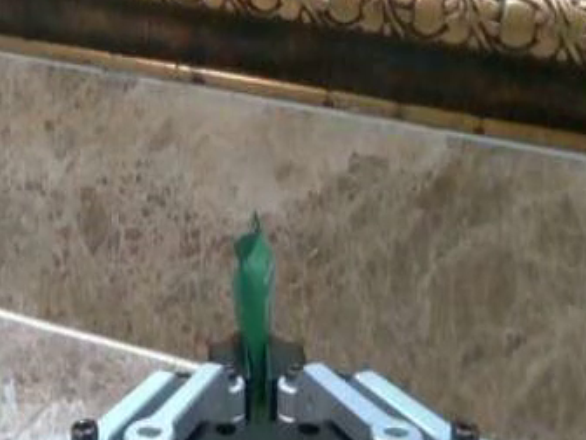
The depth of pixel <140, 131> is 31.0 cm.
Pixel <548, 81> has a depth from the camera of 28.1 cm.
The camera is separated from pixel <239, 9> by 28.1 cm.
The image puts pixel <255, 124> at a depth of 30.3 cm.
